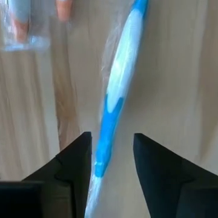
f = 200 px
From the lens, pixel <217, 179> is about 2.4 inches away.
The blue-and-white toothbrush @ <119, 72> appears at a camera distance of 4.8 inches.
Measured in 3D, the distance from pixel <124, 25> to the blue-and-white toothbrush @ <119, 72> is 1.1 inches.
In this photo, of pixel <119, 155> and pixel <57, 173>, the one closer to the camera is pixel <57, 173>.
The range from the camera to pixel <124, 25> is 4.6 inches.
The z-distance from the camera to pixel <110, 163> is 5.8 inches.
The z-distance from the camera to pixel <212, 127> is 5.9 inches.
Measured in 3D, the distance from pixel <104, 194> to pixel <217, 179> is 4.3 inches.
